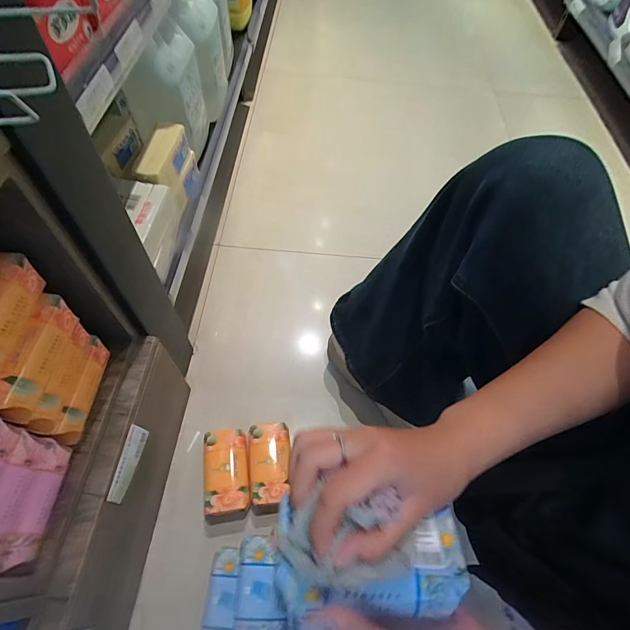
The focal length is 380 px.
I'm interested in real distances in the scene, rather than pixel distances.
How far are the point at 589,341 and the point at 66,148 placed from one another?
48.0 cm

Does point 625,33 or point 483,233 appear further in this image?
point 625,33

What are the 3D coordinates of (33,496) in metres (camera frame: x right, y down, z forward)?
(-0.281, 0.181, 0.382)

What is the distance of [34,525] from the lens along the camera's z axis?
1.251 ft

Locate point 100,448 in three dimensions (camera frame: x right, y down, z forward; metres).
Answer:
(-0.263, 0.163, 0.468)

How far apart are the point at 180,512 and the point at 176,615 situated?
0.132 meters

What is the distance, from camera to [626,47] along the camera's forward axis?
101.0 centimetres

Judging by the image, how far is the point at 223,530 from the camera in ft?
1.990

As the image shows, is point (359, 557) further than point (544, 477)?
No

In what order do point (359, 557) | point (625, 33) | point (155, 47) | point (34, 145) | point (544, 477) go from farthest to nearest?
point (625, 33) → point (155, 47) → point (544, 477) → point (34, 145) → point (359, 557)

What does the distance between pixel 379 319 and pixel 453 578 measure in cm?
34.4

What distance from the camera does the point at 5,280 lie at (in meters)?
0.347

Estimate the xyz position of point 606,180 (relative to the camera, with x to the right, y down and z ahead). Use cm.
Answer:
(24.6, -11.3, 32.3)

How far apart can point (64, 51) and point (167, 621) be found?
2.447ft

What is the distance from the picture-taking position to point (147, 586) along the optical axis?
562 millimetres

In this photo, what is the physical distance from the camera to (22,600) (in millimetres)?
352

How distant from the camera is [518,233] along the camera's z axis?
1.109ft

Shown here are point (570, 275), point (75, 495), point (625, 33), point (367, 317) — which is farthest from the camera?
point (625, 33)

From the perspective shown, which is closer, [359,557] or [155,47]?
[359,557]

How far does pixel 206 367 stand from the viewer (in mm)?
771

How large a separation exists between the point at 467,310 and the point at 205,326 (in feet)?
1.814

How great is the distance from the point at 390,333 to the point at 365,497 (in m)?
0.328

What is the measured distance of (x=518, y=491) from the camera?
1.295ft
